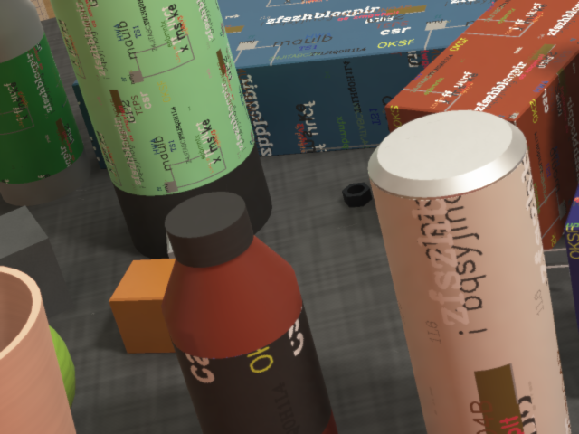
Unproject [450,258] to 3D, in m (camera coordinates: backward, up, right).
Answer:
(-0.440, -0.013, 0.052)

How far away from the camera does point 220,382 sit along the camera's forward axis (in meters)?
0.495

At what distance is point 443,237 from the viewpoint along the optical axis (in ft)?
1.429

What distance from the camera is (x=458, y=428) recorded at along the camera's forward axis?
0.481 m

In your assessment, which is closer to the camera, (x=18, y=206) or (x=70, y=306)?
(x=70, y=306)

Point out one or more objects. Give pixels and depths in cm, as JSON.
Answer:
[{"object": "nut", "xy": [356, 194], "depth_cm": 68.4}]

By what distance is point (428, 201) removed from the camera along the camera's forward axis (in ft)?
1.409

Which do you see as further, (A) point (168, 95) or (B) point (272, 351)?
(A) point (168, 95)

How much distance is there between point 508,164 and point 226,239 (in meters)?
0.105

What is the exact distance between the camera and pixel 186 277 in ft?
1.596

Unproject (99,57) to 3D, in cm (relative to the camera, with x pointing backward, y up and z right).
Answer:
(-62.5, 7.4, -8.8)

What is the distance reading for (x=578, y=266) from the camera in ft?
1.611

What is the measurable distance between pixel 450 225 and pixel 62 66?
0.553m

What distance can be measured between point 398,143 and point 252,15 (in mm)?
347

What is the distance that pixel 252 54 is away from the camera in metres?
0.737

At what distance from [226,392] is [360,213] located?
204 millimetres

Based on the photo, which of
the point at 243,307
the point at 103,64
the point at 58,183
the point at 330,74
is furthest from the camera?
the point at 58,183

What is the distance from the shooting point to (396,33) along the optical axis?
0.718 meters
